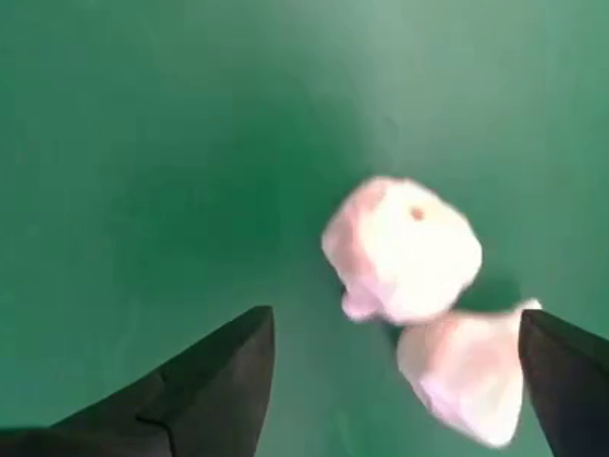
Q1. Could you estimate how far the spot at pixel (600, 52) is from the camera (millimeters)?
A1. 116 mm.

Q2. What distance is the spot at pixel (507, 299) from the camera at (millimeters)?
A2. 132 mm.

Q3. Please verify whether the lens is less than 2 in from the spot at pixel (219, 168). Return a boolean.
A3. False

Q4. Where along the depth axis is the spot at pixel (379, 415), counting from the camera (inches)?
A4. 5.6 in.

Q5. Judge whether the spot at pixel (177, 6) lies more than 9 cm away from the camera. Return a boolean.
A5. True

